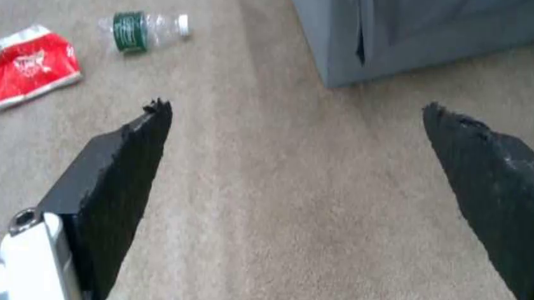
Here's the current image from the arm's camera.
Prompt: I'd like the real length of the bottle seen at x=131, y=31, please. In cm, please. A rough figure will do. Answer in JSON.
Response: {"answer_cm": 17}

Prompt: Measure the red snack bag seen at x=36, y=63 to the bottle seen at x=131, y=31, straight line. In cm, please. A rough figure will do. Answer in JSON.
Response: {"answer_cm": 19}

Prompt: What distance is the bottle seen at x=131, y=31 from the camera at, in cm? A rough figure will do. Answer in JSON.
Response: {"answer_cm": 63}

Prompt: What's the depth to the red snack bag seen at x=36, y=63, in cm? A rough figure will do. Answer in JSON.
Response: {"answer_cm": 60}

